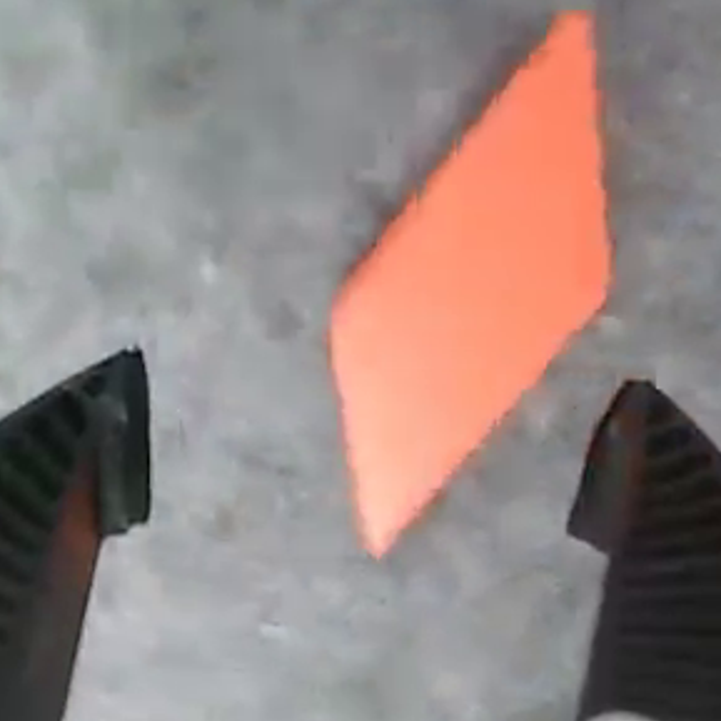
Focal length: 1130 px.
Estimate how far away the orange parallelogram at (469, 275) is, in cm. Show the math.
Actual span ≈ 2.8 cm
Edges: (394, 214), (560, 349)
Apparent span = √((560 - 394)² + (349 - 214)²) = 214 px
Distance from the camera = focal length × actual span / apparent span = 1130 × 2.8 / 214 = 14.8 cm
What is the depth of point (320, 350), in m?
0.156
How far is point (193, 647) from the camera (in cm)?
17.3
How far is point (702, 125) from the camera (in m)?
0.141
